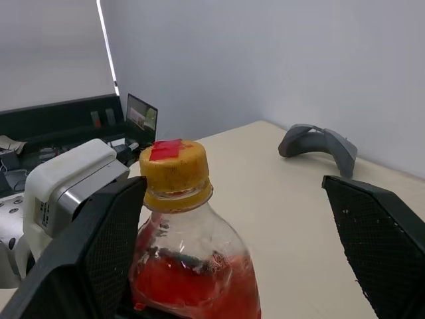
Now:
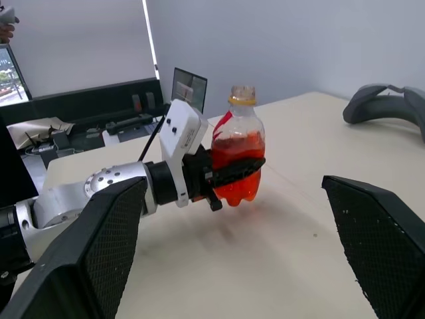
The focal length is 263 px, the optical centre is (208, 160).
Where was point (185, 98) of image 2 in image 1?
[138, 124]
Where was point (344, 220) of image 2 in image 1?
on the gripper
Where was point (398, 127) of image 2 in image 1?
[325, 161]
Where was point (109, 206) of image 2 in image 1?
on the gripper
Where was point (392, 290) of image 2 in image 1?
on the gripper
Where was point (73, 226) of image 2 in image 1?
on the gripper
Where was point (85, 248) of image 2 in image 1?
on the gripper
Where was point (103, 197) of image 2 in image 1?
on the gripper
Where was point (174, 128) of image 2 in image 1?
hidden
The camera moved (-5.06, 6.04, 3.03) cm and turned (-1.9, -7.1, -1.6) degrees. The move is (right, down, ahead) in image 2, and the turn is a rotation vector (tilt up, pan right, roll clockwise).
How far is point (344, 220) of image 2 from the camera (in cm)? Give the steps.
Same point in image 1: it moves with the camera, so can't triangulate
Depth ≈ 8.8 cm
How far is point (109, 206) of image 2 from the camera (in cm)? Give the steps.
Same point in image 1: it moves with the camera, so can't triangulate
Depth ≈ 7.1 cm
